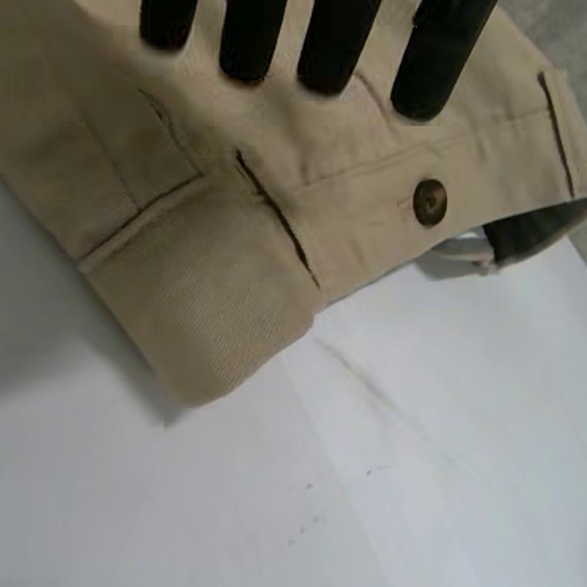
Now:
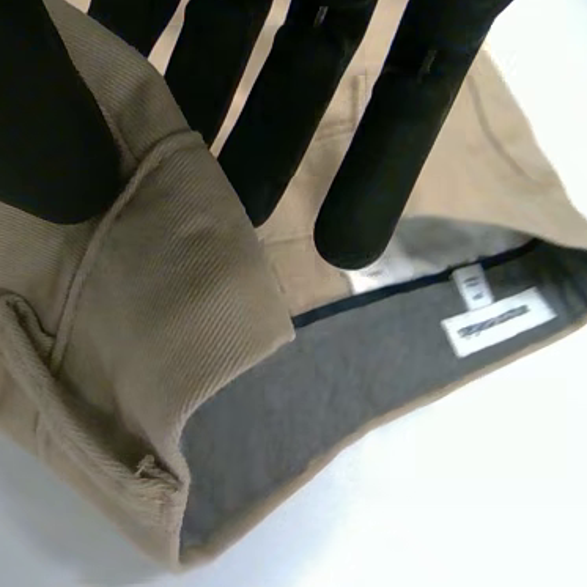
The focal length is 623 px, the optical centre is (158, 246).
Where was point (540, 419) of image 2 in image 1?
[495, 572]
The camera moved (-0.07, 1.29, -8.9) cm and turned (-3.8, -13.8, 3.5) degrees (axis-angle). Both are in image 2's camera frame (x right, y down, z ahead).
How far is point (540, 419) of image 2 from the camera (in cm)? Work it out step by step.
In image 1: (495, 572)
Lens distortion: small
Without the rotation = (495, 572) rotated by (3.8, 13.8, -3.5) degrees = (729, 547)
Disparity in x = 729 - 540 = 189 px
Pixels from centre = 729 - 158 = 571 px
Depth = (focal length * move right - pixels from centre * move ahead) / disparity = (623 * (-0.07) - 571 * (-8.9)) / 189 = (-43.61 - (-5081.9)) / 189 = 5038.29 / 189 = 26.7 cm
